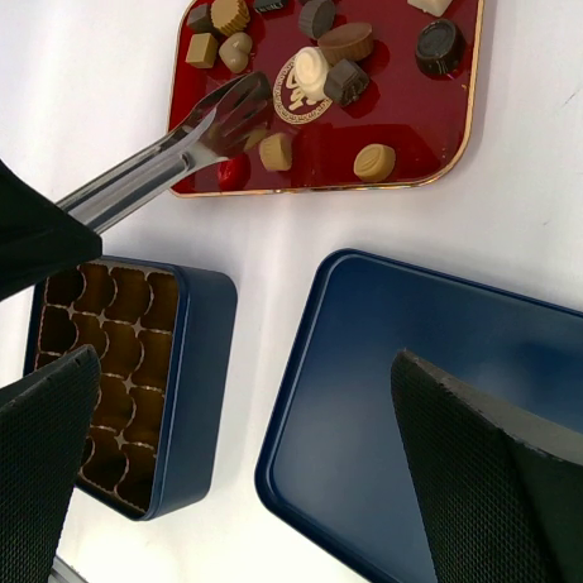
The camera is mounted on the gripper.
Starting from the centre of the picture, which direction leads toward the red tray at [417, 114], left or right?
Answer:
right
If you crop this photo from the bottom edge upward, is the tan cube at [204, 47] the last of the two to be cut away, compared with the red sweet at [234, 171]?
Answer:
yes
